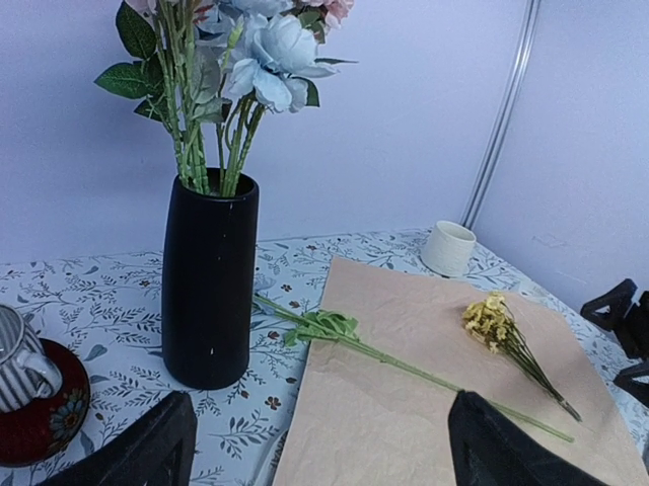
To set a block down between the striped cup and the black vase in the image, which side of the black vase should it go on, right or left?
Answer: left
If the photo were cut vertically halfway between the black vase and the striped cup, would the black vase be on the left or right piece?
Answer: right
